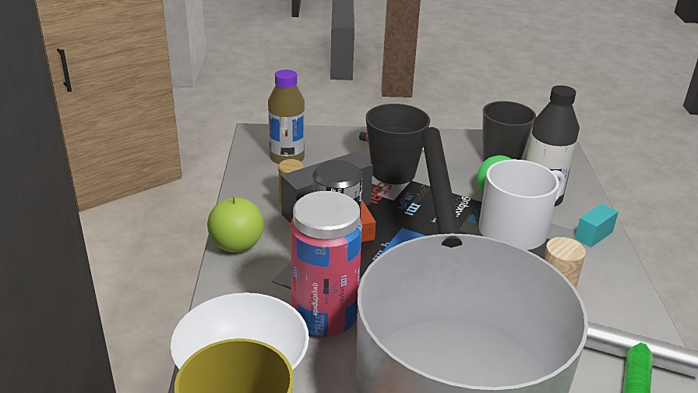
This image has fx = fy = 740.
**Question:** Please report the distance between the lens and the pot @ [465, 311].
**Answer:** Around 0.781 metres.

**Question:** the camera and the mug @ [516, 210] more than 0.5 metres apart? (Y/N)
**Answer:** Y.

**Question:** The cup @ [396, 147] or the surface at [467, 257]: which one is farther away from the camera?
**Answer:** The cup @ [396, 147].

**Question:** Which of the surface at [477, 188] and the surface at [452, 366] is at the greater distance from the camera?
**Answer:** The surface at [477, 188].

